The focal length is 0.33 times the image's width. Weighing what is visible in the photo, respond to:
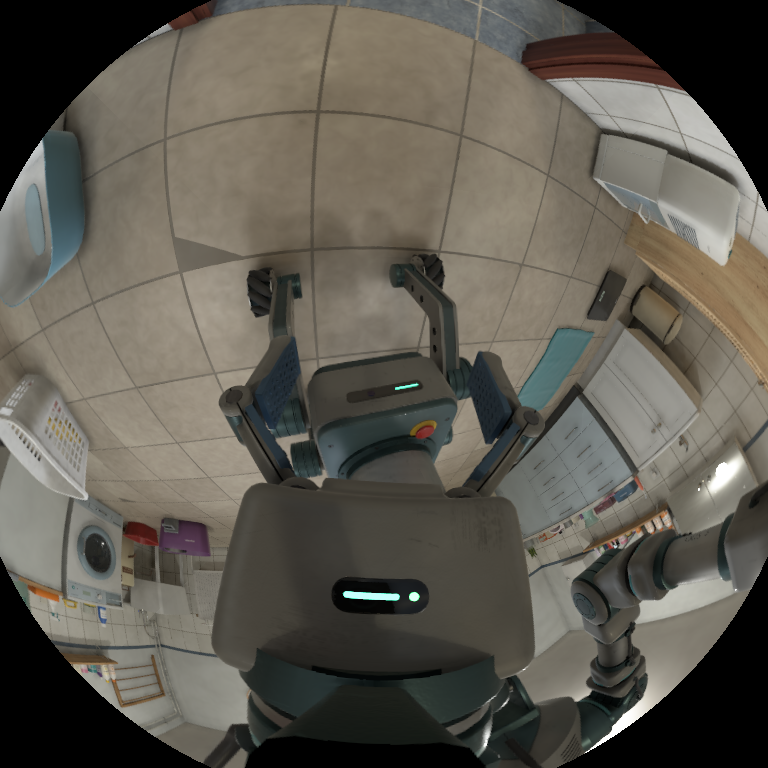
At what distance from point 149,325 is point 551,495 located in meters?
2.690

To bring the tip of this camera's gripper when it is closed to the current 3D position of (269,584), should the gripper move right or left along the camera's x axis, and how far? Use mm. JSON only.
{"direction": "left", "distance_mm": 24}

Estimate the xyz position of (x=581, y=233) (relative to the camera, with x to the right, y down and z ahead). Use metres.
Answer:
(0.756, -0.576, 0.639)

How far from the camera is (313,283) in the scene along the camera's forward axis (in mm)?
576

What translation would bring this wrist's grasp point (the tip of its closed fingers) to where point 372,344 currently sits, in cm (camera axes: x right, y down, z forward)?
(-3.6, -10.8, 63.4)

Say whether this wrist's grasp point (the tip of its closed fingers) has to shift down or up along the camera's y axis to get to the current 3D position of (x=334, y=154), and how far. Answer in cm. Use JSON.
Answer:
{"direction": "up", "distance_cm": 46.2}

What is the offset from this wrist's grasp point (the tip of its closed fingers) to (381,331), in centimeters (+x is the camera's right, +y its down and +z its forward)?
(-0.8, -14.3, 60.9)

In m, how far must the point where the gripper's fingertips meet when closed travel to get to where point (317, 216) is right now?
0.503

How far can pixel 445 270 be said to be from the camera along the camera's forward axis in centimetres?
65.2

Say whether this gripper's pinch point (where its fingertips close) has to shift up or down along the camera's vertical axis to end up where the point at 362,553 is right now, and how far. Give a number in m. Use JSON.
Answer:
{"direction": "down", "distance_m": 0.048}

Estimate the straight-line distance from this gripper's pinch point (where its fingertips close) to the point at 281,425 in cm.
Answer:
31.9

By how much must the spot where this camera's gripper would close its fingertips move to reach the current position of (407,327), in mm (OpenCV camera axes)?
(71, -160, 626)

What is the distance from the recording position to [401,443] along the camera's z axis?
16.21 inches

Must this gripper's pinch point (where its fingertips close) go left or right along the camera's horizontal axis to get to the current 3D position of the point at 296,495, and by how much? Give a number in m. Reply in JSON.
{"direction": "left", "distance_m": 0.021}

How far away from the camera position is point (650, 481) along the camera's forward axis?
1.097 m

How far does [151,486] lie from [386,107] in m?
1.907

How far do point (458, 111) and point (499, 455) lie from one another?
71.2cm

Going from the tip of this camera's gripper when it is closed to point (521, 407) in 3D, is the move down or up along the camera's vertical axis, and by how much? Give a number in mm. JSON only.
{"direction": "down", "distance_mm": 23}

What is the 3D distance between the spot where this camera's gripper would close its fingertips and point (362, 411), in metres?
0.230

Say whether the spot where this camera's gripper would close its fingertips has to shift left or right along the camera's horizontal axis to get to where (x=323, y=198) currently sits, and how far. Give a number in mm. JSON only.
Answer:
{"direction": "left", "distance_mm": 131}
